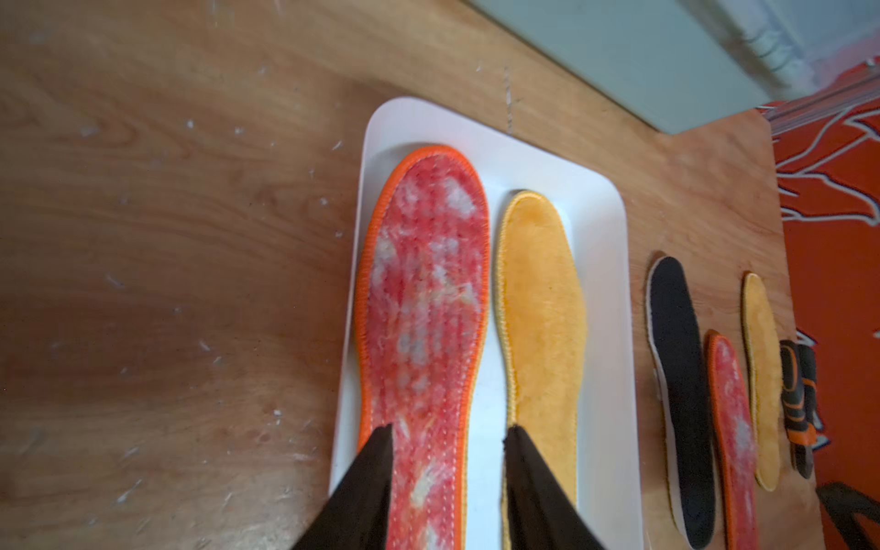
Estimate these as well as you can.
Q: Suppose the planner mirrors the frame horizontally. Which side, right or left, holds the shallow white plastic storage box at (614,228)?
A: Left.
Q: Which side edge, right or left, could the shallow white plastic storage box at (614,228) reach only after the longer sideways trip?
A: Left.
